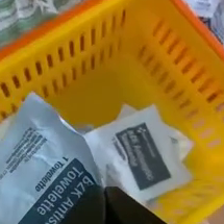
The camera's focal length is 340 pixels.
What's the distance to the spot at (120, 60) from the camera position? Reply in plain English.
I'd estimate 22.3 cm.

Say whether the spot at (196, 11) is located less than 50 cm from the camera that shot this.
Yep

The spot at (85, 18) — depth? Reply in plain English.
The depth is 17.2 cm.

